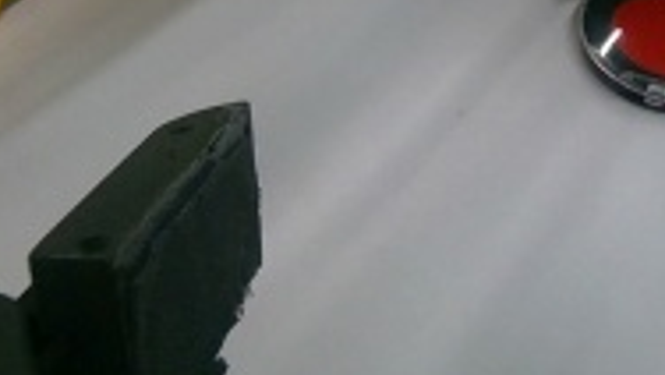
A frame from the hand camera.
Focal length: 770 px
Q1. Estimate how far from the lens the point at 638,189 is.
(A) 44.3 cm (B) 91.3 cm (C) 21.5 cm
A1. C

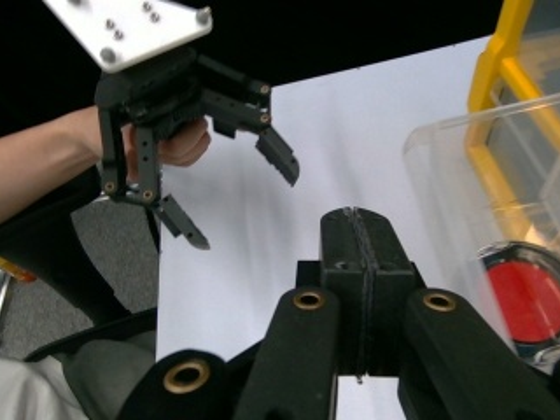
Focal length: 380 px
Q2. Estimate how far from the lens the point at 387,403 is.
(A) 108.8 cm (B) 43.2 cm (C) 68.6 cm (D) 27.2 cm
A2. D

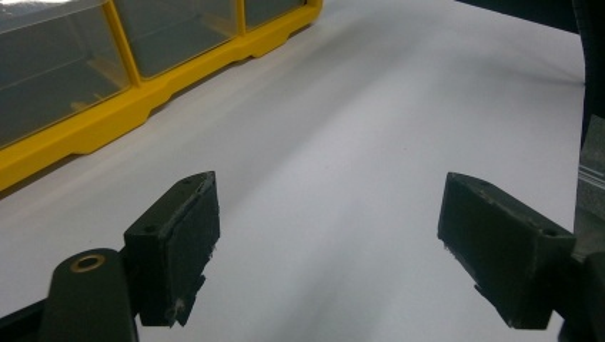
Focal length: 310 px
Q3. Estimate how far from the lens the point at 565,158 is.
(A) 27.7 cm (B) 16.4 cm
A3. A

